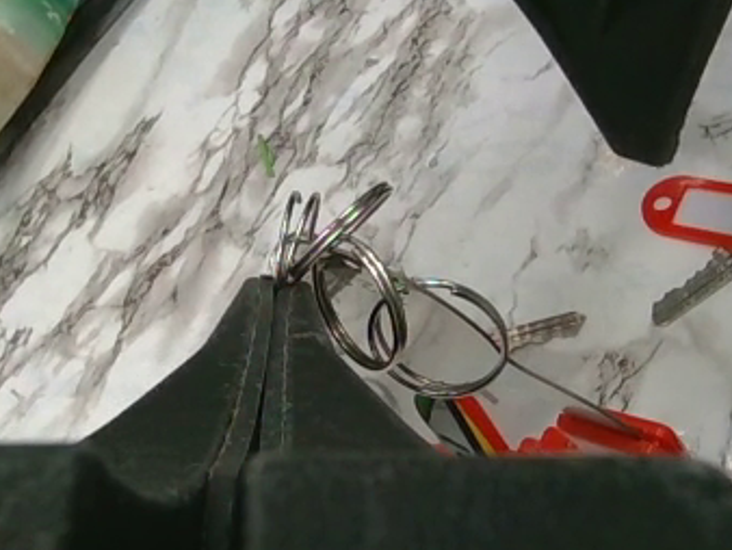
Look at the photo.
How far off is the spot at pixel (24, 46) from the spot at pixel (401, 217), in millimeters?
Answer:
241 millimeters
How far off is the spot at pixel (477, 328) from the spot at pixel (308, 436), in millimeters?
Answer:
208 millimeters
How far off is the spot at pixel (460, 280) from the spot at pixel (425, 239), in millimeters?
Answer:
24 millimeters
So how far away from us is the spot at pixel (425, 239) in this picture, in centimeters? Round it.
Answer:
31 centimeters
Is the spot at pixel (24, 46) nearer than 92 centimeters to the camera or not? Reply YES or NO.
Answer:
YES
